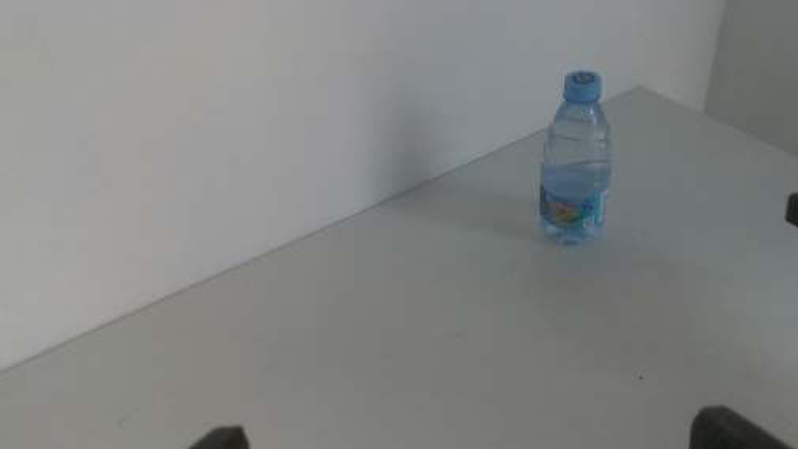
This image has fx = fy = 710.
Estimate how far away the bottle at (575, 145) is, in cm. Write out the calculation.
Real size ≈ 16.6 cm
Edges: (575, 71), (575, 244)
Apparent size = 244 - 71 = 173 px
Distance from the camera = focal length · real size / apparent size = 710 · 16.6 / 173 = 68.1 cm
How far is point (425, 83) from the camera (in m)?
0.727
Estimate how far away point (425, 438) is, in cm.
56.1
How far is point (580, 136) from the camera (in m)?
0.632
